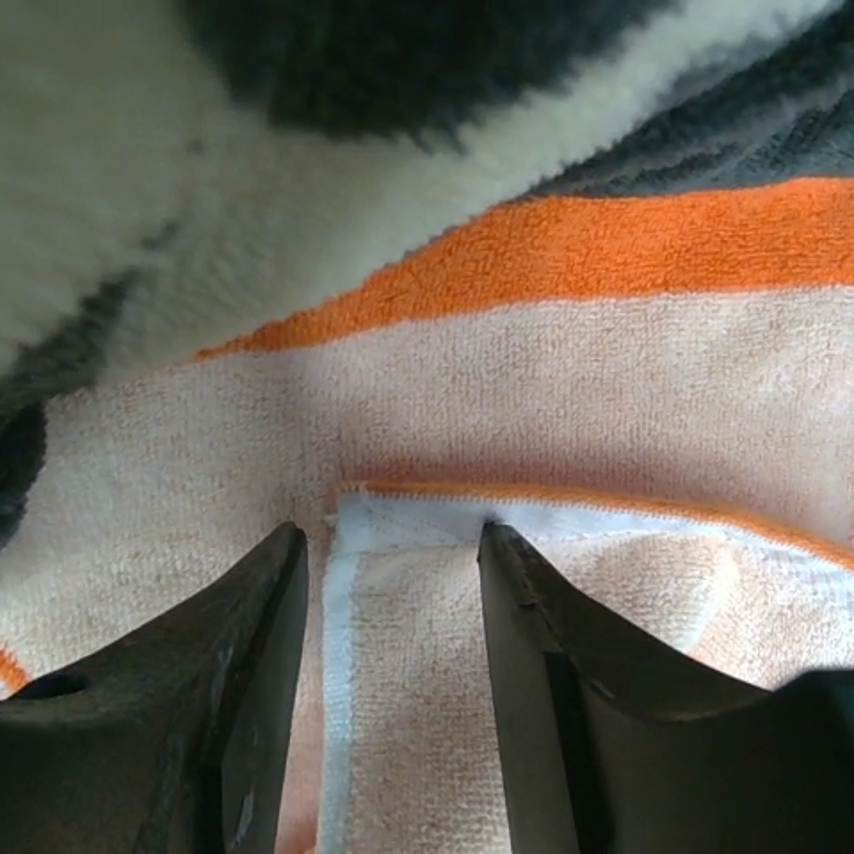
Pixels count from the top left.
remaining stroke from the jaw tips to the towel near 719,369 ... 0.045 m
left/right shift for the towel near 719,369 ... 0.074 m to the right
